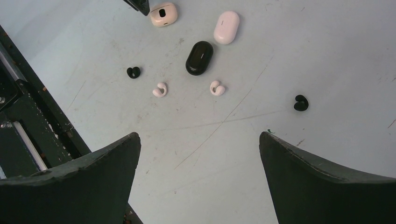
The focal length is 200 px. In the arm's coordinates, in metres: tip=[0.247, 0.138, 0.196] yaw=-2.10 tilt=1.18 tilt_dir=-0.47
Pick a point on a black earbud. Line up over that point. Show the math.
Black earbud: at (134, 72)
Going straight down, the gripper lands at: (217, 155)
Error right in the picture: about -0.152 m
Error up in the picture: about 0.157 m
Picture right, in the arm's axes = (cos(yaw), sin(yaw)) = (cos(-2.10), sin(-2.10)) = (-0.505, -0.863)
Picture up, in the arm's axes = (-sin(yaw), cos(yaw)) = (0.863, -0.505)
Move = error right * picture right + error up * picture up = -0.152 * (-0.505, -0.863) + 0.157 * (0.863, -0.505) = (0.212, 0.052) m
Target = tip + move = (0.247, 0.138) + (0.212, 0.052) = (0.459, 0.190) m
Distance to move = sqrt(0.212^2 + 0.052^2) = 0.218 m
Lined up before the move (within 0.02 m)? 0.218 >= 0.02, so no
